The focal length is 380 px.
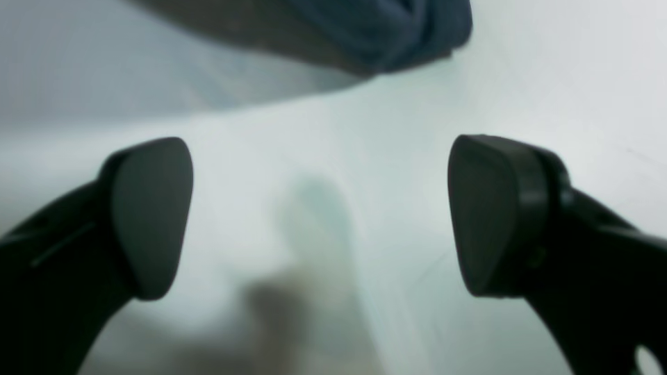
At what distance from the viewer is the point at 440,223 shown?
185 millimetres

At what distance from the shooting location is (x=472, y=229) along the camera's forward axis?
0.287 ft

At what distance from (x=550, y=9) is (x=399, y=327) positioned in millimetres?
206

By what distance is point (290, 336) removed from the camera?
166mm

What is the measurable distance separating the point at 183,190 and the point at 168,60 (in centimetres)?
13.5

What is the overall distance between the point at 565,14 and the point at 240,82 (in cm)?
19.6

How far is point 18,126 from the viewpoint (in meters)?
0.188

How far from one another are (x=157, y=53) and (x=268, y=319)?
0.153 metres

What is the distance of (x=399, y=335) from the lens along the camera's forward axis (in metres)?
0.168

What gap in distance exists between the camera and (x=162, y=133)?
0.624 ft

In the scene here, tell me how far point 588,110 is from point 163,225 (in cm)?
22.3

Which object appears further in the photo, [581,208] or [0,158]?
[0,158]

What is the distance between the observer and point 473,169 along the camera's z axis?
0.286 feet

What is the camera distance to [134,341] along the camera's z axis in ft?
0.537

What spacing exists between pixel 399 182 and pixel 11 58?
0.720 feet

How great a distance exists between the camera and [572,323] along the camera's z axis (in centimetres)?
7.1

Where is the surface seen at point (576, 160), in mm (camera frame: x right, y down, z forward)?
(128, -15, 199)

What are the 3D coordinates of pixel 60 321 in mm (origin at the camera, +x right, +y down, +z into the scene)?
(-47, 23, 65)

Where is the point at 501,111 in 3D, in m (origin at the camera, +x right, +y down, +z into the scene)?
(0.091, -0.041, 0.205)

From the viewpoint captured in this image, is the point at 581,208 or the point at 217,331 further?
the point at 217,331
